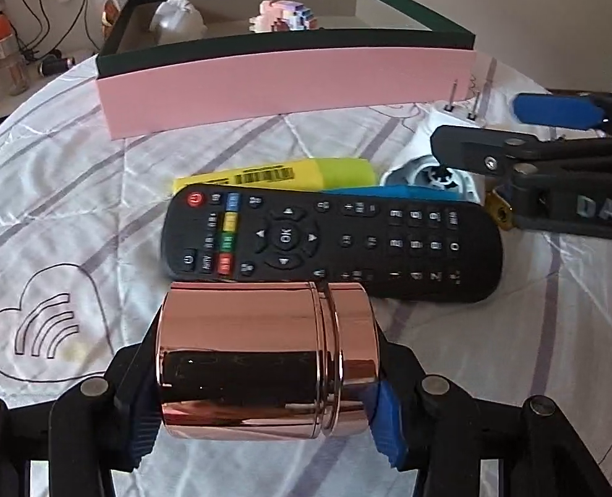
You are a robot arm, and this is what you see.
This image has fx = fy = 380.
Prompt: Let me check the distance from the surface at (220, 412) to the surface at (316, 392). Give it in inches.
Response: It comes to 0.9 in.

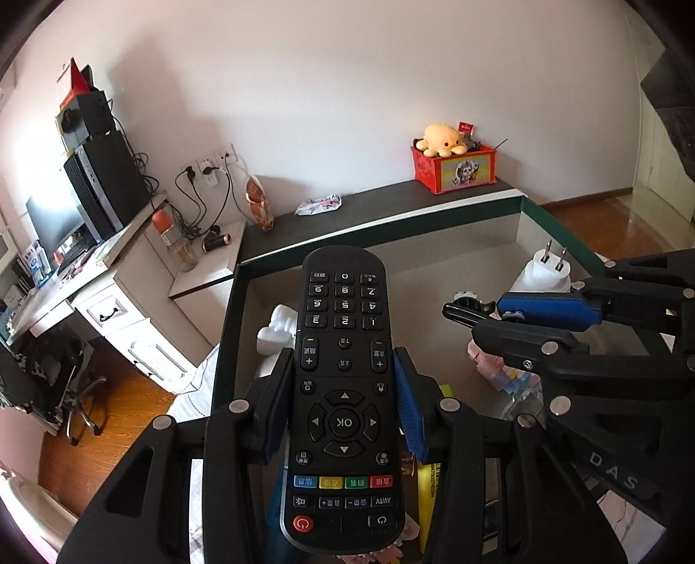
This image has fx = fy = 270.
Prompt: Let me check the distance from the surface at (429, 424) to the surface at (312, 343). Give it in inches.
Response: It comes to 2.3 in.

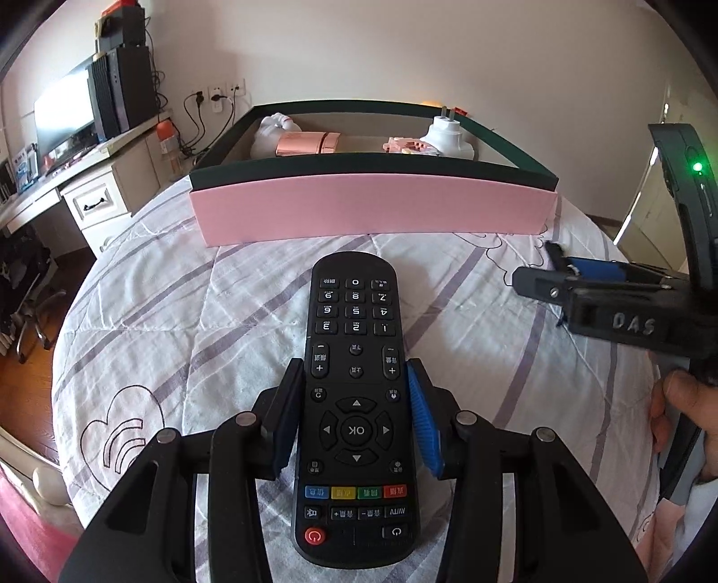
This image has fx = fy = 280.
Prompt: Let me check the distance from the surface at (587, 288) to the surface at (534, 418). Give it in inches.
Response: It comes to 2.6 in.

